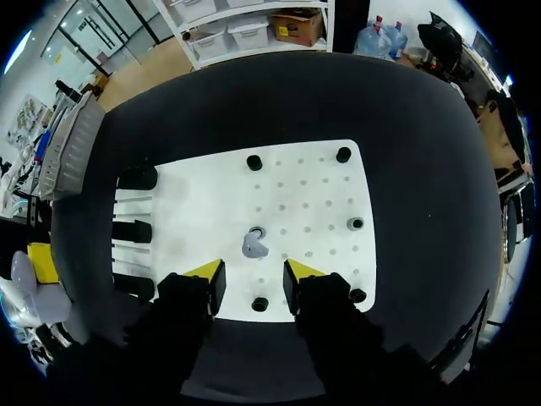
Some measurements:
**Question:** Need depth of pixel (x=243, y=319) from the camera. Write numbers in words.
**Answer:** Thirteen centimetres

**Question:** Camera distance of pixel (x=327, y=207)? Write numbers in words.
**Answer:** Fourteen centimetres

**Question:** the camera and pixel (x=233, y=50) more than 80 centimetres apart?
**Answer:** Yes

